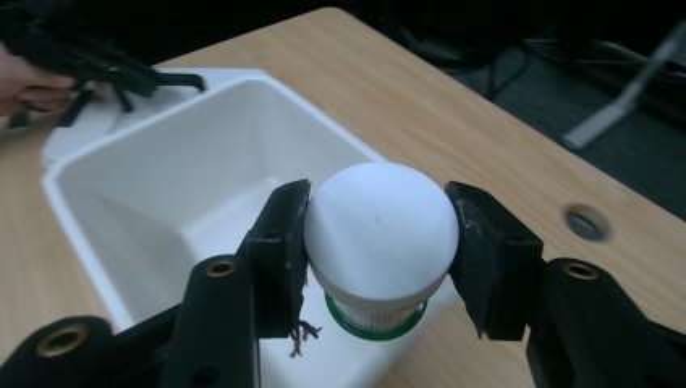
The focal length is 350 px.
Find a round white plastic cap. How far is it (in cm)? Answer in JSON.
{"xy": [382, 230], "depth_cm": 8.2}
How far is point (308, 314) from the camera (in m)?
0.304
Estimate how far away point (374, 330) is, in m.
0.102
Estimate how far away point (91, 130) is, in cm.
39.6
